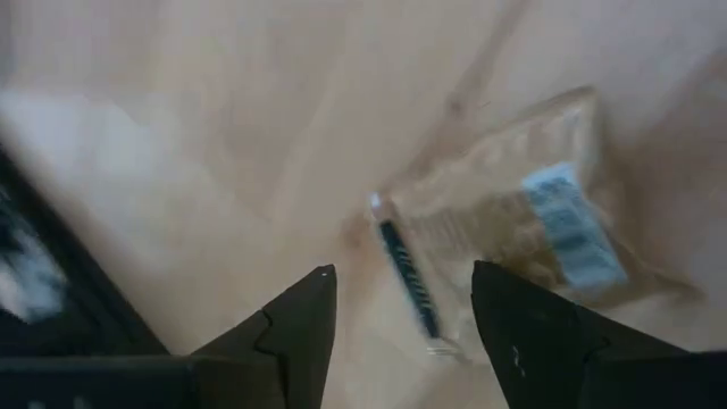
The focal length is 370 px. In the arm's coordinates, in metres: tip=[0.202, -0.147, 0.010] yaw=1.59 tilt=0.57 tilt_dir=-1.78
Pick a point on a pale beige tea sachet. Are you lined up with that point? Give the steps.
Pale beige tea sachet: at (512, 232)
Where the gripper would land: (428, 252)
Offset right in the picture ≈ 0.026 m
Offset up in the picture ≈ 0.011 m
Picture right, in the arm's axes = (cos(yaw), sin(yaw)) = (cos(1.59), sin(1.59)) = (-0.019, 1.000)
Picture up, in the arm's axes = (-sin(yaw), cos(yaw)) = (-1.000, -0.019)
Move = offset right × picture right + offset up × picture up = 0.026 × (-0.019, 1.000) + 0.011 × (-1.000, -0.019) = (-0.011, 0.026) m
New position = tip + move = (0.202, -0.147) + (-0.011, 0.026) = (0.191, -0.121) m
Length of the move = √((-0.011)² + 0.026²) = 0.028 m
Lined up (within 0.02 m)? 0.028 ≥ 0.02, so no
